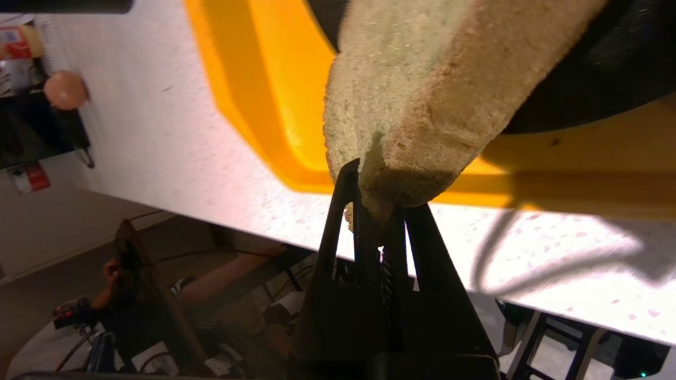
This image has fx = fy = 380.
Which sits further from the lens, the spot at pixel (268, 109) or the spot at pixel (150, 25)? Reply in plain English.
Out of the spot at pixel (150, 25) and the spot at pixel (268, 109), the one further from the camera is the spot at pixel (150, 25).
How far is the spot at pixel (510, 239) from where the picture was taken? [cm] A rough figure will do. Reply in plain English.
From where the picture was taken, the spot at pixel (510, 239) is about 17 cm away.
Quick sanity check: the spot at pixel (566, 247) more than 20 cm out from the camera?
no
